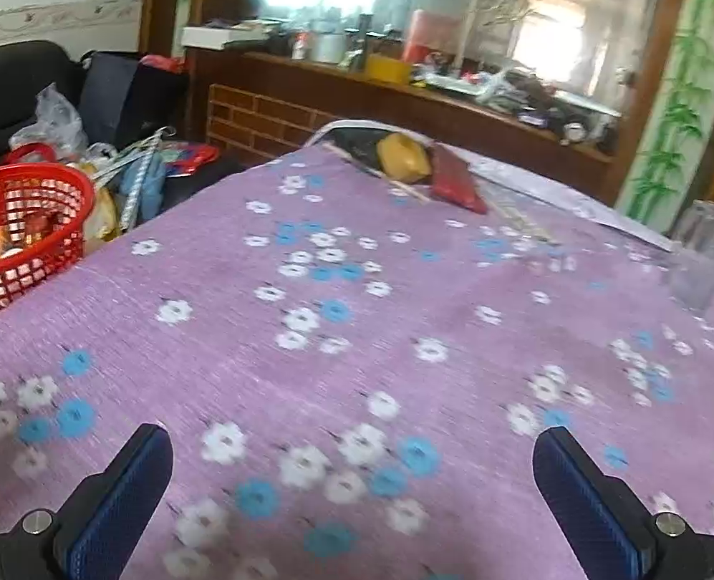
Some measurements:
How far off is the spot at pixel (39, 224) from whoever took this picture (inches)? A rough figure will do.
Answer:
14 inches
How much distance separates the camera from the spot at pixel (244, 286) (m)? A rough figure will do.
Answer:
0.33 meters
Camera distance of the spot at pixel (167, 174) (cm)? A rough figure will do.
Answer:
99 centimeters
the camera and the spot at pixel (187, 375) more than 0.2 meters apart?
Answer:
yes
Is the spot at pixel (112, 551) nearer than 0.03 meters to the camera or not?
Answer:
no
